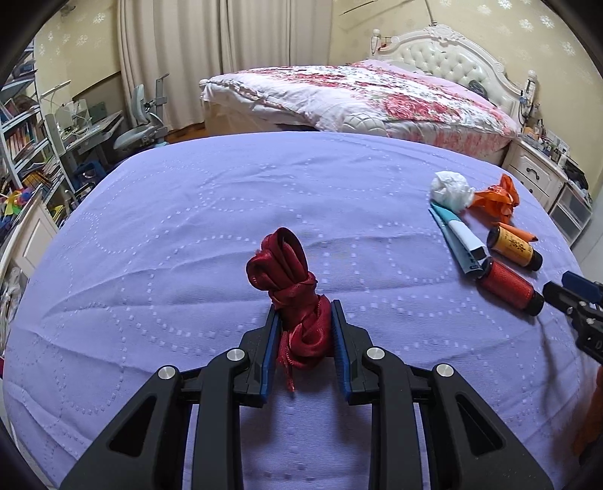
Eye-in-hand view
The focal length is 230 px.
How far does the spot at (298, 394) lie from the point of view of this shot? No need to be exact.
4 in
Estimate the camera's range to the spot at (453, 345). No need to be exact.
4 in
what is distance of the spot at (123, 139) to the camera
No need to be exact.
51 in
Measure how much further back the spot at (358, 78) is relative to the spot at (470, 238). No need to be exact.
28 in
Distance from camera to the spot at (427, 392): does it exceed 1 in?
Yes
